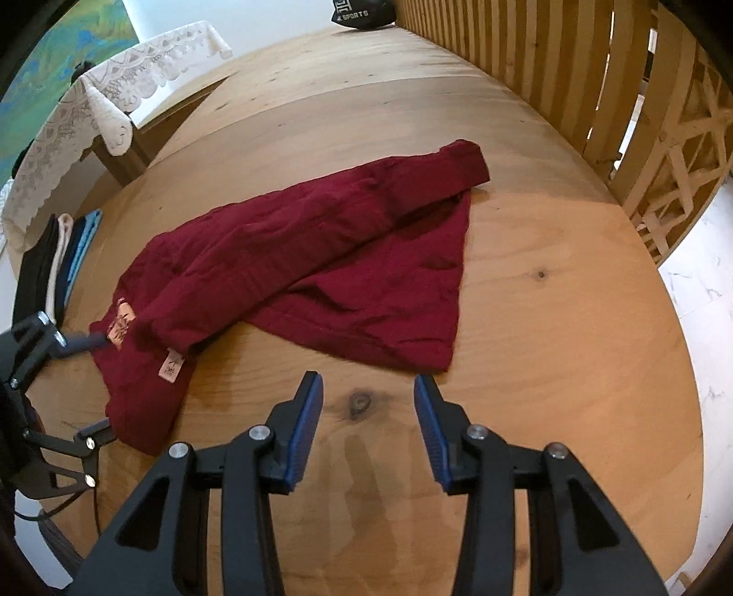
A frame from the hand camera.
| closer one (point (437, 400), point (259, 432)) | Point (259, 432) |
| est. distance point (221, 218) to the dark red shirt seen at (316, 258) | 9 cm |
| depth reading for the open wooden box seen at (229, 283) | Not in the image |
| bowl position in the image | Bowl not found |
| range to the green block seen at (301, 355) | Not found |
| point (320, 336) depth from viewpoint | 17 cm |
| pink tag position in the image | (170, 366) |
